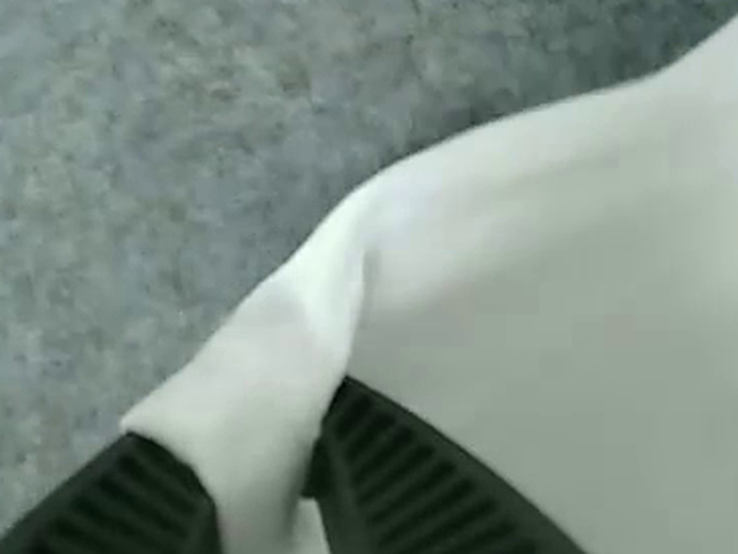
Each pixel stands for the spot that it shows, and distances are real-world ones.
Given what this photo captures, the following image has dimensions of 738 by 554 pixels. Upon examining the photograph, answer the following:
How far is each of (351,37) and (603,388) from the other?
0.241 ft

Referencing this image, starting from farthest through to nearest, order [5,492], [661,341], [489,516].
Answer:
[5,492], [661,341], [489,516]

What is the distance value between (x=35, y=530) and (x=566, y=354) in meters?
0.08

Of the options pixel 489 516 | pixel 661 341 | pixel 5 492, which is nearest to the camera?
pixel 489 516

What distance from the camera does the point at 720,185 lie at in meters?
0.14

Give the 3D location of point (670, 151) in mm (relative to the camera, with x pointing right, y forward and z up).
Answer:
(45, 139, 19)

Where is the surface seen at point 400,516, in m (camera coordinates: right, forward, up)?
(0.003, 0.099, -0.025)

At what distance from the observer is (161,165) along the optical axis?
0.17 metres

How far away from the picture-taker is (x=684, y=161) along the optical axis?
138mm

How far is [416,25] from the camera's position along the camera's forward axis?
15.7 cm

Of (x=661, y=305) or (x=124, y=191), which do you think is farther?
(x=124, y=191)

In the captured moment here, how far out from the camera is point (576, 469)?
0.13 metres

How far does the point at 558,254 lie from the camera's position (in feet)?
0.46

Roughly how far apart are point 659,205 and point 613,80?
2.2 centimetres

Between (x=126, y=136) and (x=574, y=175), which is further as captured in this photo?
(x=126, y=136)

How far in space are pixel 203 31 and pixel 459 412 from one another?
0.282 feet

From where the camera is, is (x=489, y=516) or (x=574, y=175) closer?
(x=489, y=516)

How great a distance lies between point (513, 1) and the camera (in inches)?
6.02

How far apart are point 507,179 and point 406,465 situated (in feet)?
0.17

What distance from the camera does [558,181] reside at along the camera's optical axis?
0.456ft

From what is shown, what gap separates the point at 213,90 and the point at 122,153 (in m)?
0.02

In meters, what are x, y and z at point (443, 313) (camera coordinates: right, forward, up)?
(0.011, 0.139, -0.005)

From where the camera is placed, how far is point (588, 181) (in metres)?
0.14
